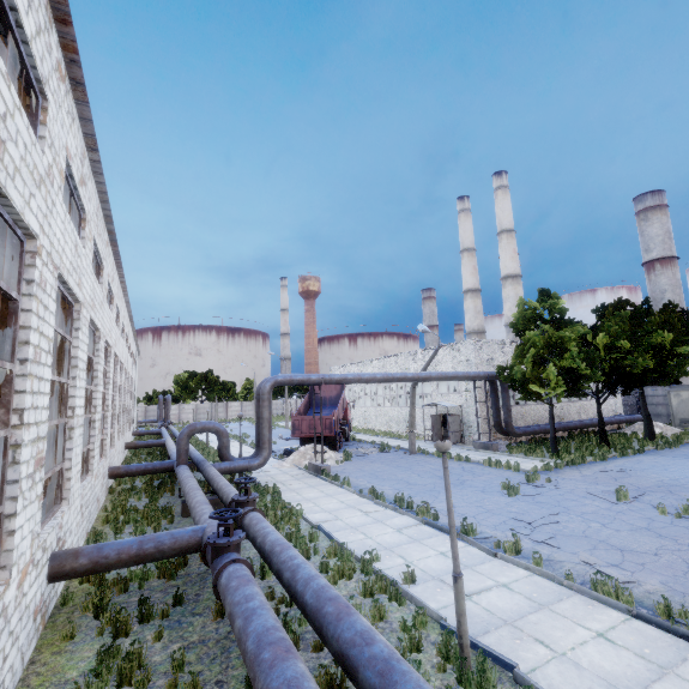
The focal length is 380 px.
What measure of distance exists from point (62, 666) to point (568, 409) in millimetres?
35684

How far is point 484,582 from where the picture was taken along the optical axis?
8.45 meters

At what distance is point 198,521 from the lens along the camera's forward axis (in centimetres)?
988

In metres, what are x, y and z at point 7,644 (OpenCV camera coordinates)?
(-4.80, 4.27, 5.56)

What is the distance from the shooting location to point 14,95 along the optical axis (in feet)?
16.6

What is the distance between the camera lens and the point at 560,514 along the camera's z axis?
500 inches

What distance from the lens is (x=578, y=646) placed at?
631cm

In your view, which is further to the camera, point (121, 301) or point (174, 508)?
point (121, 301)

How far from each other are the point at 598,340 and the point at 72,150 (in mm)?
25963

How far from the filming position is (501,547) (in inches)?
407

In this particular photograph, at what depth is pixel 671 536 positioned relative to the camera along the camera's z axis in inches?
415

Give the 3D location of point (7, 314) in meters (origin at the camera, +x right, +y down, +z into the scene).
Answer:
(-5.24, -0.47, 5.98)

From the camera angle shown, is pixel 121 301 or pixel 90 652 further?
pixel 121 301

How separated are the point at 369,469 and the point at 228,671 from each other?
52.7 ft

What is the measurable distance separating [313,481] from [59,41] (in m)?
17.9

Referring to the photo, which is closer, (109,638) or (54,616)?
(109,638)

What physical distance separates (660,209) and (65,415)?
10027 cm

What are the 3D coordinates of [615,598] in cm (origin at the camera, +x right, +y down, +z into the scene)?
(526, 492, 751)

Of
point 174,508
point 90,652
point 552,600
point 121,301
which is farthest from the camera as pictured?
point 121,301

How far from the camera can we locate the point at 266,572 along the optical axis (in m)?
9.13

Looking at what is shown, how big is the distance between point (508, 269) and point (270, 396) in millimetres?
40900

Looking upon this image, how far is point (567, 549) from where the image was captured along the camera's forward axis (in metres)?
10.0

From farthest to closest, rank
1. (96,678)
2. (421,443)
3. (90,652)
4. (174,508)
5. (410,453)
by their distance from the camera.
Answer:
(421,443)
(410,453)
(174,508)
(90,652)
(96,678)
